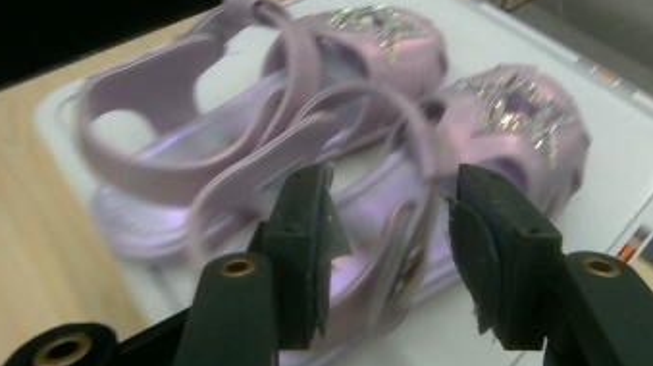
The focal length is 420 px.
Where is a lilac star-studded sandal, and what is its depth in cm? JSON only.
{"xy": [376, 43], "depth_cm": 17.5}
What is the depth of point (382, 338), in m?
0.151
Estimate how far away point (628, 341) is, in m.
0.053
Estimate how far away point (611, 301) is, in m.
0.060
